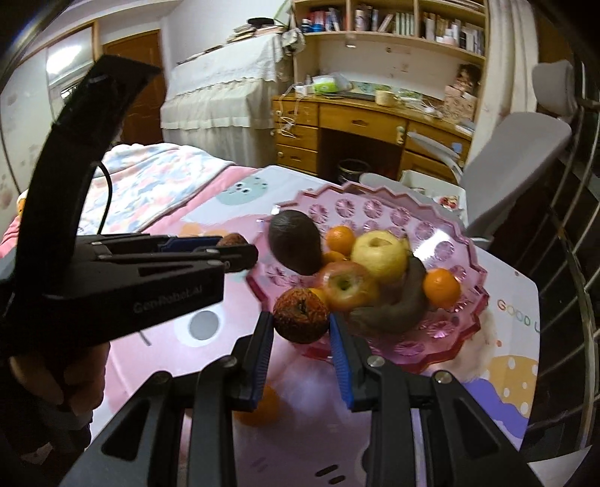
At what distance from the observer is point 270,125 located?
4.520 ft

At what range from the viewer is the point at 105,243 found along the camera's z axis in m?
0.10

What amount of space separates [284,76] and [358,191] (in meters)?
1.42

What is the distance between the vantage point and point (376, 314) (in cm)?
19.1

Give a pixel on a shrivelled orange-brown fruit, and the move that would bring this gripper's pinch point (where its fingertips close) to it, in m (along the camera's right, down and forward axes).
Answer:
(301, 315), offset (-0.001, -0.007, -0.016)

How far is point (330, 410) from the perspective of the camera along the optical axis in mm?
184

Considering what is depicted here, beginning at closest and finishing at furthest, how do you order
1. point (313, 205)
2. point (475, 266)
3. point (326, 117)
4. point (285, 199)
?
point (475, 266) → point (313, 205) → point (285, 199) → point (326, 117)

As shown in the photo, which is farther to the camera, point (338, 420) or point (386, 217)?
point (386, 217)

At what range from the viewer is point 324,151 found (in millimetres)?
1310

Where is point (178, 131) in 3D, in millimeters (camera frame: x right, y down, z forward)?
(-1155, -1200, 1705)

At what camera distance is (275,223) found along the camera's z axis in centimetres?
23.0

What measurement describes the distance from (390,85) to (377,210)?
1.45 metres

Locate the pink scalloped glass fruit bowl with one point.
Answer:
(443, 330)

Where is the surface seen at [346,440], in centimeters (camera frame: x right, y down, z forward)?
(4.2, 17.0, 16.1)

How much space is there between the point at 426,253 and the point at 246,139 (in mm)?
1442

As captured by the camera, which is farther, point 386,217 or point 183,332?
point 386,217

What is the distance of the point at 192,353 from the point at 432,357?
24.2 centimetres

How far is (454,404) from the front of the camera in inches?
1.95

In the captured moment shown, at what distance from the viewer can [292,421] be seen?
0.18m
